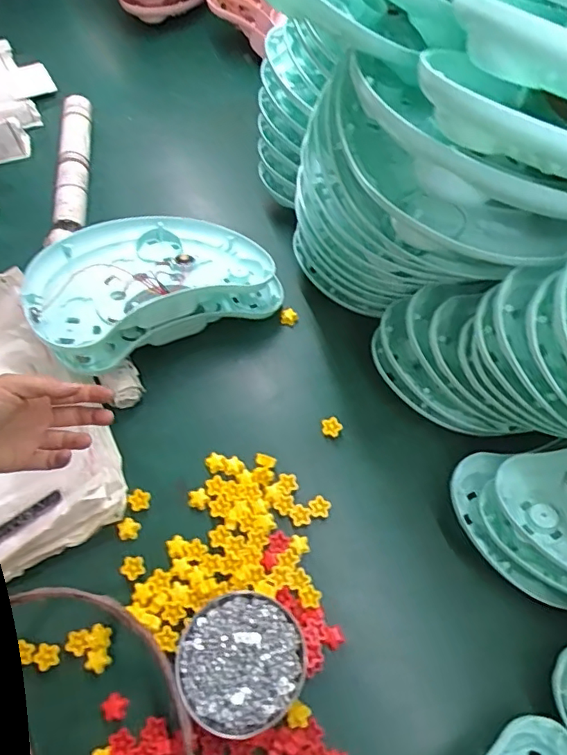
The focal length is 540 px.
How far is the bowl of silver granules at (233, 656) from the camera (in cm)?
58.9
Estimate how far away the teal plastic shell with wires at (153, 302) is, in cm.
79.2
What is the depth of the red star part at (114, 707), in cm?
58.5
